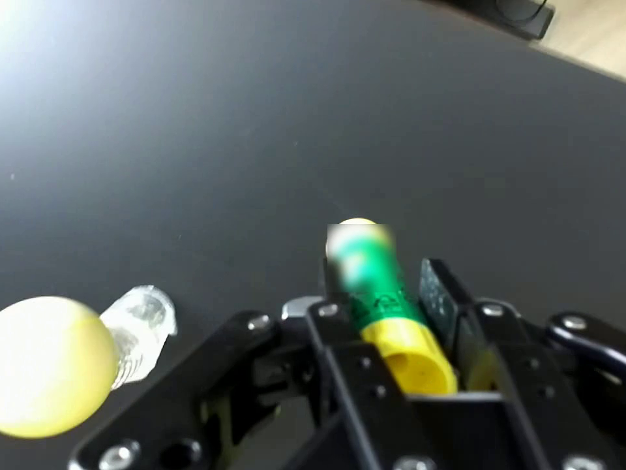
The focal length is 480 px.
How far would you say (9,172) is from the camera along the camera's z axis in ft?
1.22

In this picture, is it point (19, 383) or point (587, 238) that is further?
point (587, 238)

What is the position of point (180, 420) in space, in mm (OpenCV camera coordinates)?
(-24, 34, 86)

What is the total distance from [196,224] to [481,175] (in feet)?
0.75

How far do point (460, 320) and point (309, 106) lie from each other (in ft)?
0.86

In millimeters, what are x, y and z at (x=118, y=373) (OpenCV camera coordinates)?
(-115, 82, 280)

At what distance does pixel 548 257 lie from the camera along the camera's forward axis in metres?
0.40

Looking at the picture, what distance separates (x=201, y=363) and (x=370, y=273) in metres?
0.07

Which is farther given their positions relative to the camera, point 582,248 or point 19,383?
point 582,248

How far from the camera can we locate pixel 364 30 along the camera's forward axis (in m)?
0.35

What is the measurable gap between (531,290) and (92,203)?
1.207 ft

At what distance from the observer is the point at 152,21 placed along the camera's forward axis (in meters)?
0.35

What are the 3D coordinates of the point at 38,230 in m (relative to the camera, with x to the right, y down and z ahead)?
(-0.225, -0.004, 0.385)

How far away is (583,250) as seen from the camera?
15.65 inches

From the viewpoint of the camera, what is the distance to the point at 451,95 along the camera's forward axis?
364mm

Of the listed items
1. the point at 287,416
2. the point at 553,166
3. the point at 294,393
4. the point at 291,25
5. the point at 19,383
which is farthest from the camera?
the point at 287,416

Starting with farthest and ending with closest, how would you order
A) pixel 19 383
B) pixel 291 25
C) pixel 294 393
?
pixel 291 25, pixel 19 383, pixel 294 393

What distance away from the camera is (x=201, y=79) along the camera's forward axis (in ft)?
1.18

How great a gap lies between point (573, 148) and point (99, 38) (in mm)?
368

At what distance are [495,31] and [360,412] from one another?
0.35 m

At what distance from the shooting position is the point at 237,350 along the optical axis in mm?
107

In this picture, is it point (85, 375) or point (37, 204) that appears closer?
point (85, 375)

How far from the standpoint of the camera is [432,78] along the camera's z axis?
36.1 cm
